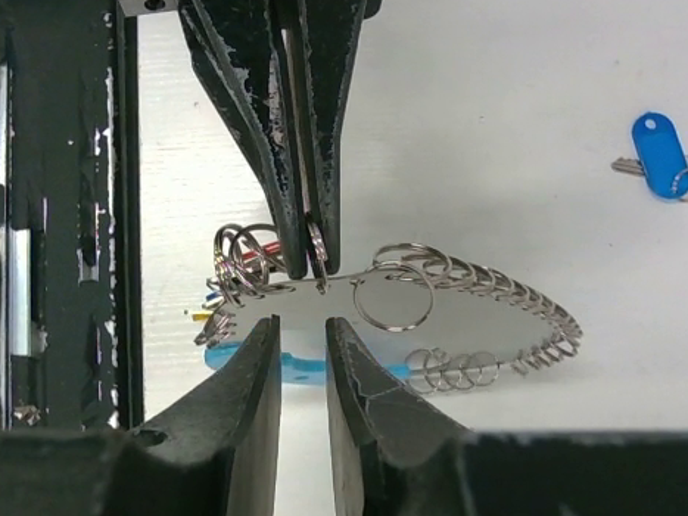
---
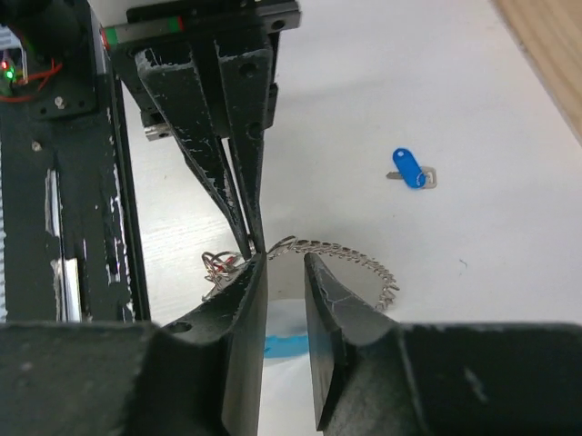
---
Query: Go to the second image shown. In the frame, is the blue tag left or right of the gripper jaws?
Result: right
